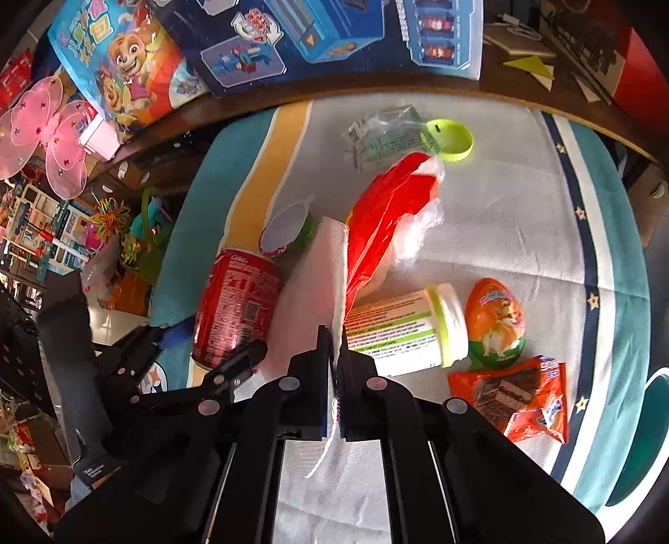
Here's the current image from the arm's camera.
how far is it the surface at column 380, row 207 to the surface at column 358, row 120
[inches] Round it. About 7 inches.
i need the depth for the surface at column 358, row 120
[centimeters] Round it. I'd say 26 centimeters.
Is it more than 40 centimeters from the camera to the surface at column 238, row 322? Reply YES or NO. NO
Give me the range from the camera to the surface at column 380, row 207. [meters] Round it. About 0.16 meters.
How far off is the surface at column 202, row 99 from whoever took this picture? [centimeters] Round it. 37 centimeters or so.
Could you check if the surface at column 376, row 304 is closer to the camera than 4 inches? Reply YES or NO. NO
